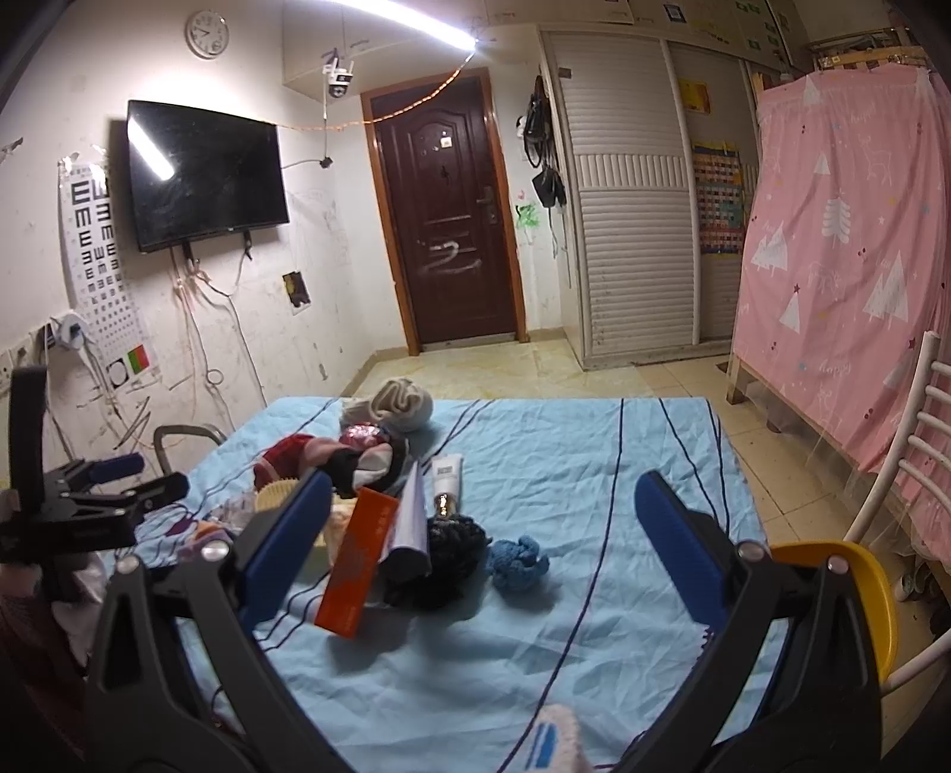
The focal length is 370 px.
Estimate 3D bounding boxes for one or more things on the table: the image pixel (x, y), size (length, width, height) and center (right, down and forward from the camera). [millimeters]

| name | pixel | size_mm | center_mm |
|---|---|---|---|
| blue scrunchie | [519, 566] | [36, 24, 26] | [25, 109, 200] |

